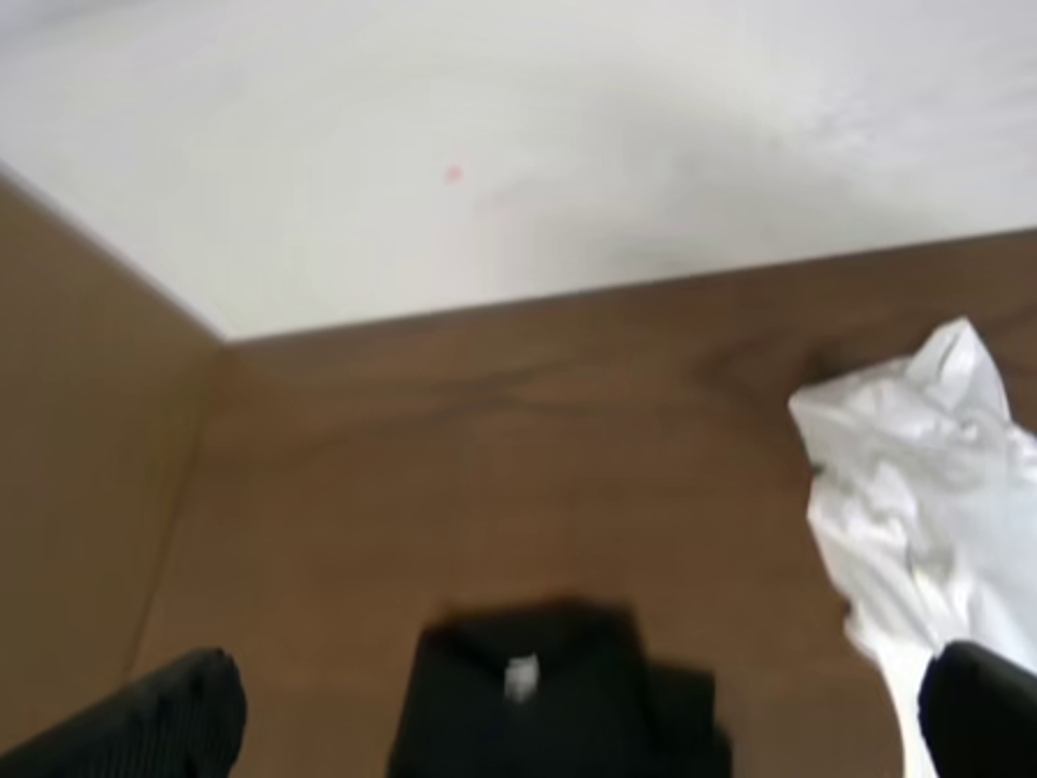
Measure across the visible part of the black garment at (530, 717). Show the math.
Physical size ≈ 21.6 cm
Edges: (401, 717), (711, 717)
Apparent size = 711 − 401 = 310 px
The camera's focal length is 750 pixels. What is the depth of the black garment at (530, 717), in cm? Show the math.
Distance from the camera = focal length × physical size ÷ apparent size = 750 × 21.6 ÷ 310 = 52.3 cm
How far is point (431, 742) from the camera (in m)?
0.52
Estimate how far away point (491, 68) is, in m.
0.49
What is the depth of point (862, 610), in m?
0.51
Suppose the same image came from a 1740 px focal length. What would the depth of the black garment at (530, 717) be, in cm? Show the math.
Distance from the camera = focal length × physical size ÷ apparent size = 1740 × 21.6 ÷ 310 = 121.2 cm
